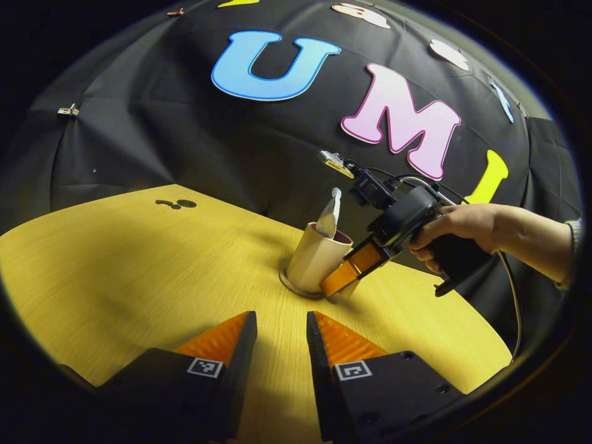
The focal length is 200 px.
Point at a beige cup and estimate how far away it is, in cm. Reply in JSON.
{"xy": [320, 251], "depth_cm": 27.0}
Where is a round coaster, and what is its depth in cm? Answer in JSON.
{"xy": [296, 290], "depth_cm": 28.2}
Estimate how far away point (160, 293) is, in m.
0.178
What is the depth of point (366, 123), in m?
0.415
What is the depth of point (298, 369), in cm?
14.5
